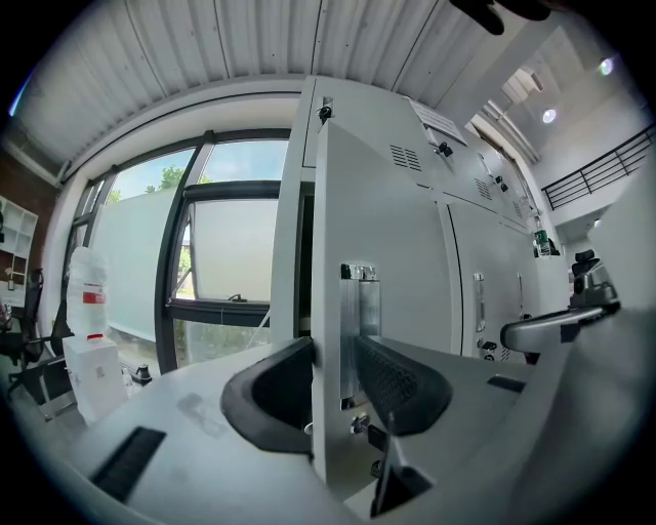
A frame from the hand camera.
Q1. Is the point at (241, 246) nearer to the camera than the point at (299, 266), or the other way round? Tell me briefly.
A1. It's the point at (299, 266).

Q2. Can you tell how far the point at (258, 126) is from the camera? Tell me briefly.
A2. Close to 103.8 cm.

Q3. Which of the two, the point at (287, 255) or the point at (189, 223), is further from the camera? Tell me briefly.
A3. The point at (189, 223) is further.

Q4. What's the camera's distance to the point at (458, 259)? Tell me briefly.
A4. 24.2 cm from the camera.

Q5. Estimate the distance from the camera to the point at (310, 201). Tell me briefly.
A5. Roughly 24.7 cm from the viewpoint.

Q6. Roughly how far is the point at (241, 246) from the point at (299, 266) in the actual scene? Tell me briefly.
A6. That's roughly 98.6 cm.

